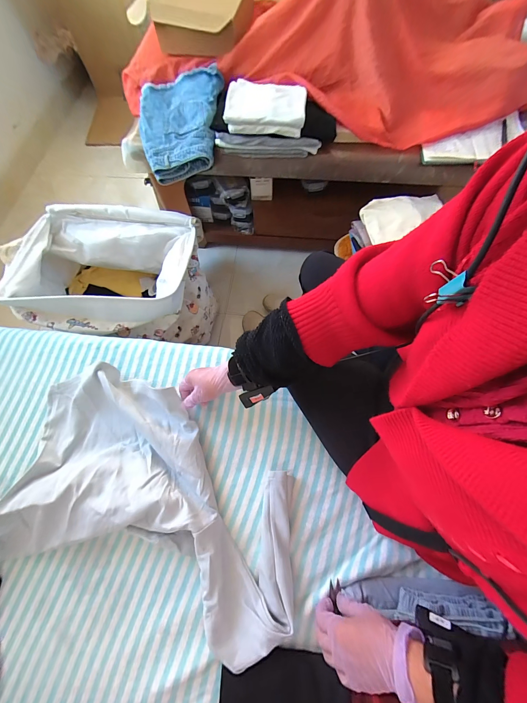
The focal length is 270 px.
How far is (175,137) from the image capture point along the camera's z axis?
2.717ft

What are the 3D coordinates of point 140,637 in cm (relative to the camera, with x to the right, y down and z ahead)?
(-20.6, 48.0, 45.7)

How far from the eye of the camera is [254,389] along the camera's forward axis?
49.1 cm

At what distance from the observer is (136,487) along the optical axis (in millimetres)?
491

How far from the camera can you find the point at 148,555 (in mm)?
500

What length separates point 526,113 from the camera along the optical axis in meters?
0.821

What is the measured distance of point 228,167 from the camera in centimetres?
88.2

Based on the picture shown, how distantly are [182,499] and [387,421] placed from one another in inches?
15.22

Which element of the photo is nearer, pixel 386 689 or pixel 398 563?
pixel 386 689

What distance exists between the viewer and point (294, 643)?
0.440m

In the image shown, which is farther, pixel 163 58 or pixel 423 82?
pixel 163 58

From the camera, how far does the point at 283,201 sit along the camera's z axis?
1029 millimetres

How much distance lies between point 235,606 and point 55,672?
0.315 metres

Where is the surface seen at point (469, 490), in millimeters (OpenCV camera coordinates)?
(149, 100, 197)

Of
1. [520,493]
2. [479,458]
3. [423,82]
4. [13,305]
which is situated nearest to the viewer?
[520,493]

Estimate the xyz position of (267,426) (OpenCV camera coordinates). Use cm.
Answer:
(0.8, 15.8, 57.6)

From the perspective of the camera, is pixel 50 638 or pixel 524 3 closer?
pixel 50 638

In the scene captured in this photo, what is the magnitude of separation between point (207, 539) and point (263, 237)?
1094 millimetres

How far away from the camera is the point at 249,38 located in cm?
80.1

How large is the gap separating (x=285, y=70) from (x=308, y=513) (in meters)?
1.227

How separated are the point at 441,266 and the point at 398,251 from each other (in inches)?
3.05

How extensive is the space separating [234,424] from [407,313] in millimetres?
403

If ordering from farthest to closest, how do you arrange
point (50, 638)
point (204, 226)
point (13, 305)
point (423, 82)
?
1. point (204, 226)
2. point (423, 82)
3. point (13, 305)
4. point (50, 638)
